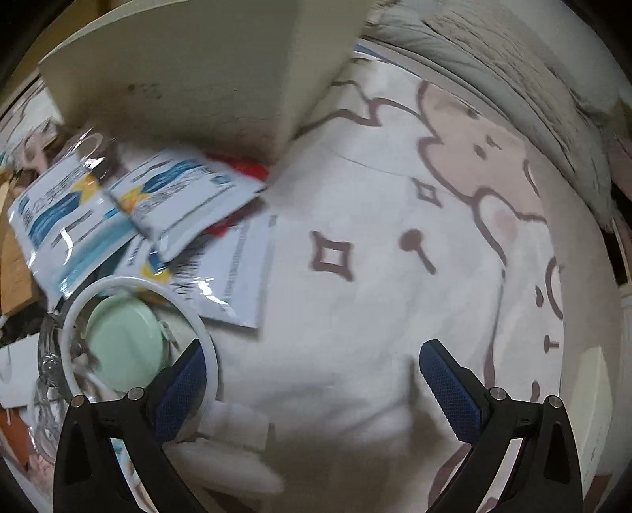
Prompt: between the spot at pixel (434,336) and the spot at pixel (401,87) which is further from camera
Response: spot at pixel (401,87)

Prompt: Depth difference? the spot at pixel (364,132) vs. the spot at pixel (230,407). Answer in cm.
Response: 9.1

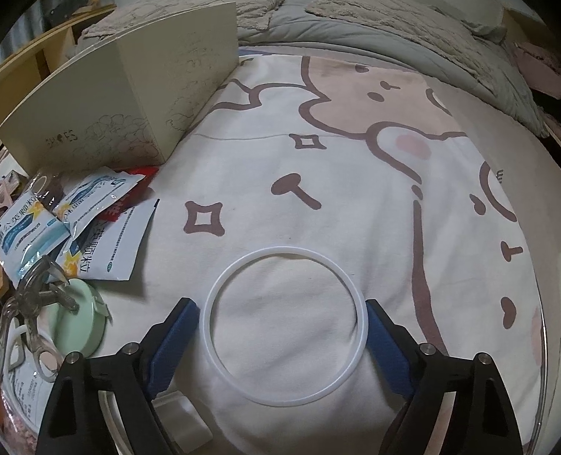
Prompt: between the spot at pixel (395,269) and the spot at pixel (176,170) which is further from camera
Response: spot at pixel (176,170)

Prompt: Depth difference? the spot at pixel (123,147) vs. the spot at pixel (228,405). Answer in cm.
Response: 7.4

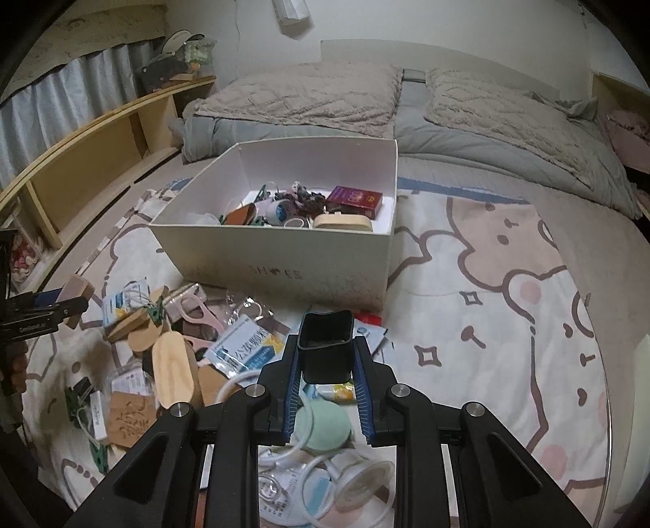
Prompt: between the spot at pixel (175,198) and the spot at pixel (372,127) which is further from camera
Response: spot at pixel (372,127)

Prompt: Depth difference? the spot at pixel (390,210) vs. the spot at pixel (152,352). Answer in cm.
Response: 20.8

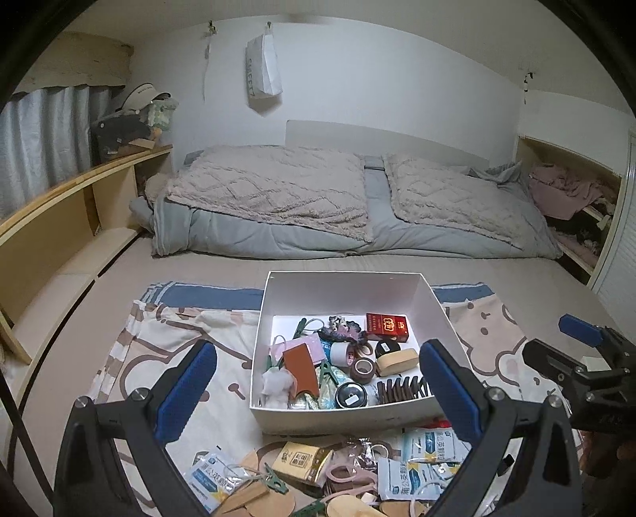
Prompt: between the spot at pixel (245,395) and the spot at pixel (294,106) which is further from camera
Response: spot at pixel (294,106)

Prompt: Depth difference? the spot at pixel (473,164) vs. the spot at pixel (199,117). Answer in cm.
Response: 19.3

